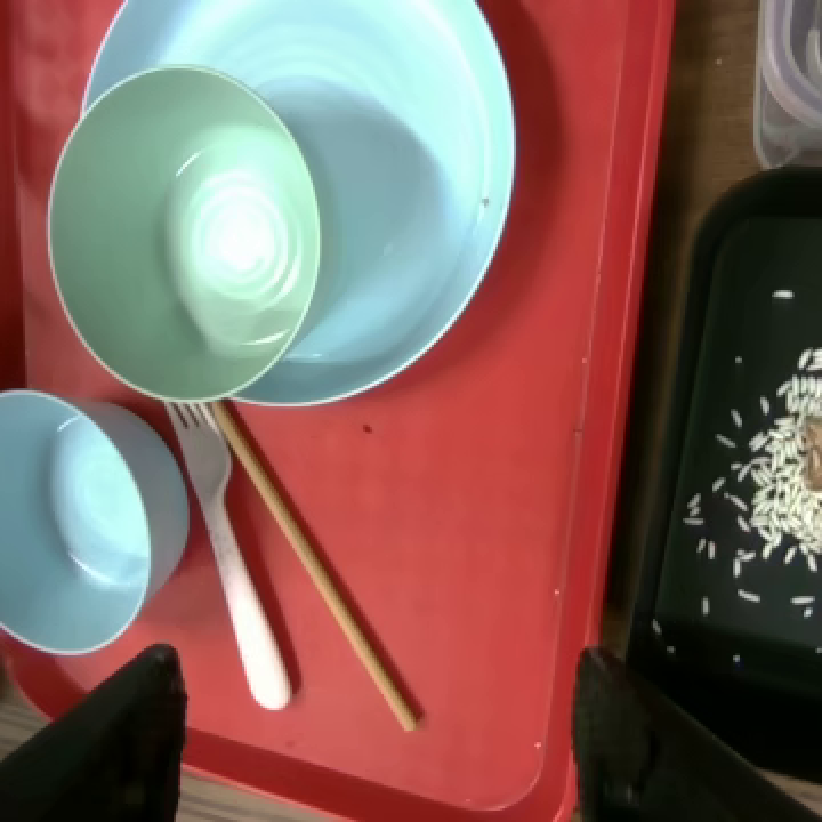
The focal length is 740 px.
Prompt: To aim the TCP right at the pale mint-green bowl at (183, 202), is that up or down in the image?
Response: up

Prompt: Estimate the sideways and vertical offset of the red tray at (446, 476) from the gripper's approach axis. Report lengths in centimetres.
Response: right by 2.7 centimetres, down by 7.6 centimetres

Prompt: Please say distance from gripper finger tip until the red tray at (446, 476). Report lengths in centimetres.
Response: 20.4 centimetres

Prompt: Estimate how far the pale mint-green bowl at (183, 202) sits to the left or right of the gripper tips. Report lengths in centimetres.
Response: left by 8.3 centimetres

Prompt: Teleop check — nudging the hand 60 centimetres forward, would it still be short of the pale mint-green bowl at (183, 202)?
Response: no

